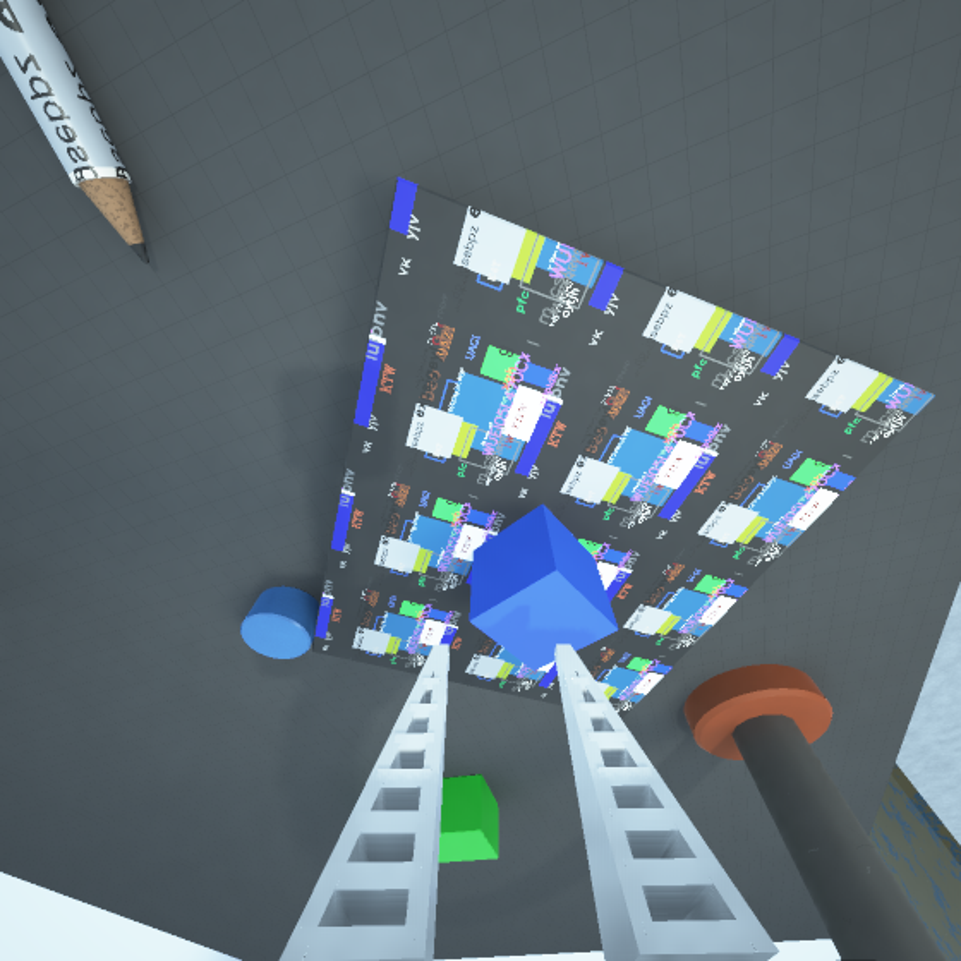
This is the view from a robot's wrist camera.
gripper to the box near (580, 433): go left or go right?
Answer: right
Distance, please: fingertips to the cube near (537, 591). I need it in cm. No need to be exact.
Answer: roughly 3 centimeters
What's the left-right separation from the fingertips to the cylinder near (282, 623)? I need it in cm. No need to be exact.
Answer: 12 centimeters left
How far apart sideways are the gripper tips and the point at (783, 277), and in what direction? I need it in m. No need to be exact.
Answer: 0.11 meters right
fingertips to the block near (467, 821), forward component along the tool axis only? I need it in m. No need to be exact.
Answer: roughly 0.07 meters
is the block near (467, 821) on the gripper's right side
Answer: no
